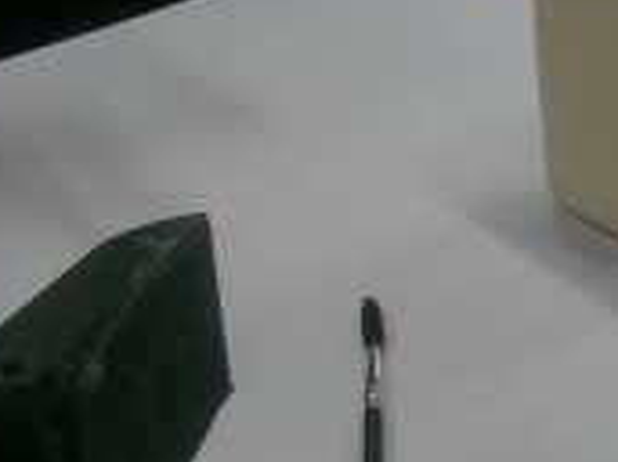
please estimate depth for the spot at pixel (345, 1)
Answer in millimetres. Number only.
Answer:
584
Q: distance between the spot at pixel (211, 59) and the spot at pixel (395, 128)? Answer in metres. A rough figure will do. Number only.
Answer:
0.18
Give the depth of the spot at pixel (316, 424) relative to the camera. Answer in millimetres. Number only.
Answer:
252
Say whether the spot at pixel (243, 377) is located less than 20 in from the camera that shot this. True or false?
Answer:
True
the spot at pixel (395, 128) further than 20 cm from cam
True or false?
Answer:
True
